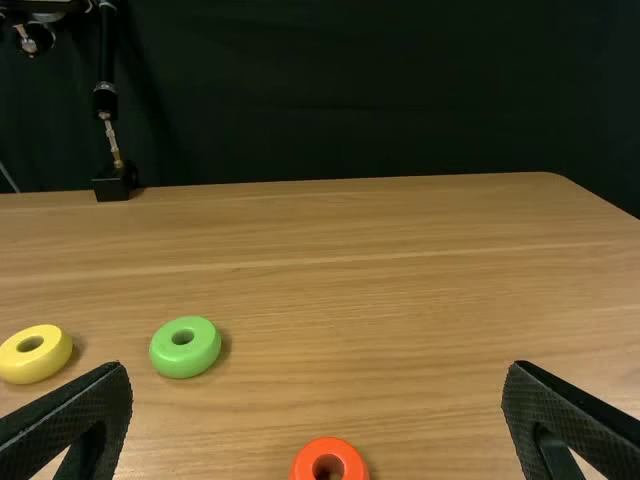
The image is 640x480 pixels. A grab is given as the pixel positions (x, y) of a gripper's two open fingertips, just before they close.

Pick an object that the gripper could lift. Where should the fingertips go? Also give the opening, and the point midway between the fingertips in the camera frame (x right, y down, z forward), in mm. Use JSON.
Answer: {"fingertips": [[138, 368], [233, 338]], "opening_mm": 73, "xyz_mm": [-98, 87, 302]}

